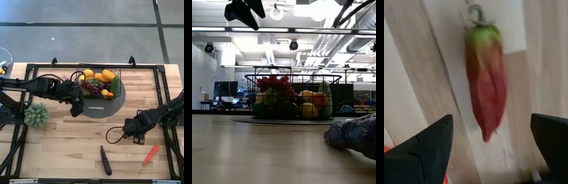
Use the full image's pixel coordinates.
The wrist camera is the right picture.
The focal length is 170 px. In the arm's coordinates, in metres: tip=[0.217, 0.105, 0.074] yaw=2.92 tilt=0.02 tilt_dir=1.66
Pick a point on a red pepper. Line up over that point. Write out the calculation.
Red pepper: at (487, 96)
Going straight down, the gripper lands at: (488, 89)
Error right in the image ≈ -0.001 m
Error up in the image ≈ -0.008 m
Image right, in the arm's axes = (cos(yaw), sin(yaw)) = (cos(2.92), sin(2.92)) = (-0.976, 0.220)
Image up, in the arm's axes = (-sin(yaw), cos(yaw)) = (-0.220, -0.976)
Move = error right * image right + error up * image up = -0.001 * (-0.976, 0.220) + (-0.008) * (-0.220, -0.976) = (0.003, 0.008) m
Target = tip + move = (0.217, 0.105) + (0.003, 0.008) = (0.220, 0.113) m
Distance to move = sqrt(0.003^2 + 0.008^2) = 0.009 m
Lined up before the move (within 0.02 m)? 0.009 < 0.02, so yes
